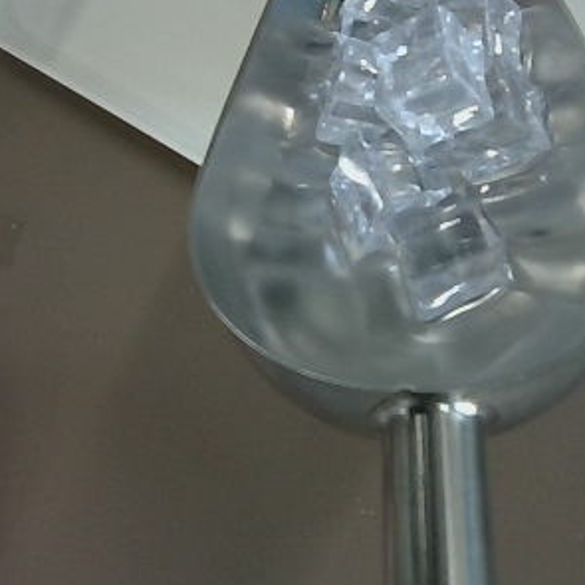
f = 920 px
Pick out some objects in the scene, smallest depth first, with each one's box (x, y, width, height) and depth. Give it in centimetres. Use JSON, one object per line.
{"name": "clear ice cube", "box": [389, 194, 121, 127], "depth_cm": 14.8}
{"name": "clear ice cube", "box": [329, 135, 117, 123], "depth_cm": 15.6}
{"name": "clear ice cube", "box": [426, 65, 127, 119], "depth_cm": 15.6}
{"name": "clear ice cube", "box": [375, 6, 117, 147], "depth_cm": 16.3}
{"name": "clear ice cube", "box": [315, 38, 72, 107], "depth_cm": 16.3}

